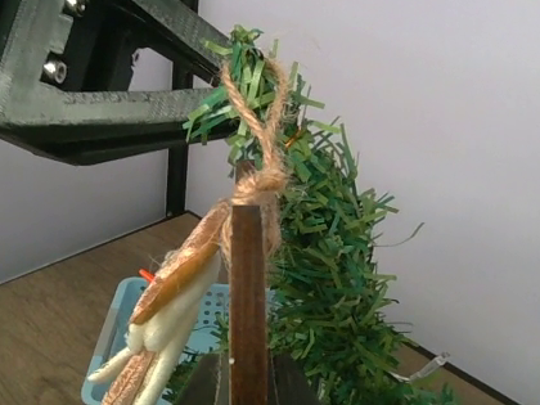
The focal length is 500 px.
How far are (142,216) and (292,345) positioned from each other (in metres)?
0.902

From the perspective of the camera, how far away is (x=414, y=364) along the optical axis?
0.726 m

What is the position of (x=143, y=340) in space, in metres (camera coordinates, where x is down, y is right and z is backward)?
(0.046, -0.043, -0.167)

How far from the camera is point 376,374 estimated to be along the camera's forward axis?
15.8 centimetres

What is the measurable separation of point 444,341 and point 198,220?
1.609 feet

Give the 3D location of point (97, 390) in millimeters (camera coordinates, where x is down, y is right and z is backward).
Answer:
(194, -179, -505)

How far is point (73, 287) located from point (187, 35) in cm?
68.9

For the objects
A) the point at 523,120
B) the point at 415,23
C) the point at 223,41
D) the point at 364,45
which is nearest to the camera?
the point at 223,41

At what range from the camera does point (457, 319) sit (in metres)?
0.732

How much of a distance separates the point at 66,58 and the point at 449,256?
2.149 feet

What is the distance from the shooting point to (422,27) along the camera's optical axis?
648 millimetres

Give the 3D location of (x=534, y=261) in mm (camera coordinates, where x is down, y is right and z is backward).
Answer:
(74, 328, -644)

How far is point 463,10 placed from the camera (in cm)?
61.3

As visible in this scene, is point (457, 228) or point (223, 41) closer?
point (223, 41)

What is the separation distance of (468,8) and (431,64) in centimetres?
7.7

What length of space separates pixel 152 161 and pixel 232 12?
328 millimetres

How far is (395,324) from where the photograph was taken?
0.801 m

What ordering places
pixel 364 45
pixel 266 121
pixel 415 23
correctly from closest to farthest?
1. pixel 266 121
2. pixel 415 23
3. pixel 364 45

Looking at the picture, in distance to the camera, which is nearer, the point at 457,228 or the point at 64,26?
the point at 64,26

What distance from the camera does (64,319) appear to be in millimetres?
694

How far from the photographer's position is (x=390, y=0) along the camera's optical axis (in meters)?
0.664

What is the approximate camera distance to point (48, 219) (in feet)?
2.769
